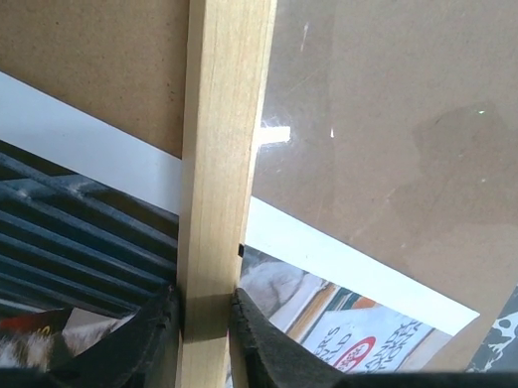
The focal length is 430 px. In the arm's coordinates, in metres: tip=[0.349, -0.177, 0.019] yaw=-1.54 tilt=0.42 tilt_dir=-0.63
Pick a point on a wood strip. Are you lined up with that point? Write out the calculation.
Wood strip: pixel (231, 24)
Spot straight below the gripper: (203, 293)
Gap right in the image ≈ 0.007 m
Gap up in the image ≈ 0.084 m
Image right, in the arm's axes = (cos(yaw), sin(yaw)) = (cos(-1.54), sin(-1.54)) = (0.031, -1.000)
Image up, in the arm's axes = (-sin(yaw), cos(yaw)) = (1.000, 0.031)
Move = gap right × image right + gap up × image up = 0.007 × (0.031, -1.000) + 0.084 × (1.000, 0.031) = (0.084, -0.004) m
Goal = tip + move = (0.349, -0.177) + (0.084, -0.004) = (0.433, -0.181) m
Length of the move = √(0.084² + (-0.004)²) = 0.084 m
Lined up (within 0.02 m)? 0.084 ≥ 0.02, so no
